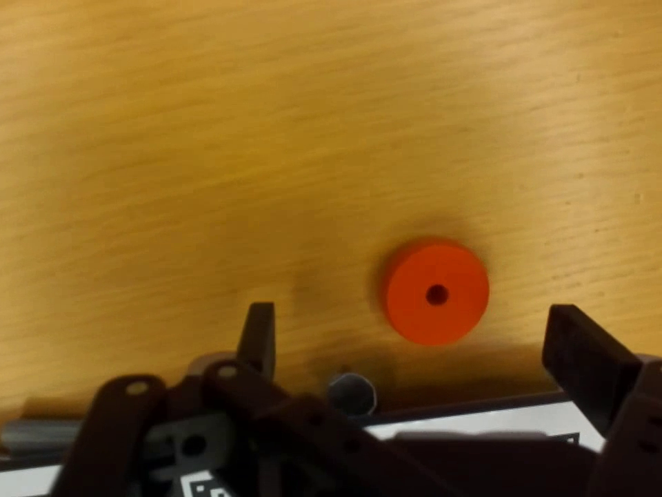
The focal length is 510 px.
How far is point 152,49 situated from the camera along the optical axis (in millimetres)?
154

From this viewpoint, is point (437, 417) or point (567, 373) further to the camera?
point (437, 417)

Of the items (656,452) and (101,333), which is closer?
(656,452)

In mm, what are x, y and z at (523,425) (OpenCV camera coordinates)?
(66, 61, 176)

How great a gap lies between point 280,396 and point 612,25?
157 millimetres

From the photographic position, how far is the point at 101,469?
0.275 feet

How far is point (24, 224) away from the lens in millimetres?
163

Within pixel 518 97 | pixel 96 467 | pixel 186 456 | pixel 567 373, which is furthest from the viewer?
pixel 518 97

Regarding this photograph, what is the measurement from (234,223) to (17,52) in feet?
0.270

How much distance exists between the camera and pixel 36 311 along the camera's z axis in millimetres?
170

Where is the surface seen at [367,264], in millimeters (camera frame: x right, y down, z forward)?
(13, 6, 178)

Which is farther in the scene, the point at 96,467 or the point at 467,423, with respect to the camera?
the point at 467,423

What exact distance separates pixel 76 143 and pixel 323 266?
90 millimetres

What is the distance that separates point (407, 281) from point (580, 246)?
0.217 feet

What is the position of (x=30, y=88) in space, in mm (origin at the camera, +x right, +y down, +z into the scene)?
(-92, -49, 153)

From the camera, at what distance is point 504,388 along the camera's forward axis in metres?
0.196

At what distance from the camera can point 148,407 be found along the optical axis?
0.099 metres

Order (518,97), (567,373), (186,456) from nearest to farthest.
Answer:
(186,456) → (567,373) → (518,97)

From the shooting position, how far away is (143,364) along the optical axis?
179mm

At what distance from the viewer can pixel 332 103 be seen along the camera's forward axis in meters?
0.163

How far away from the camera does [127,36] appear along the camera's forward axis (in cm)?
15.2
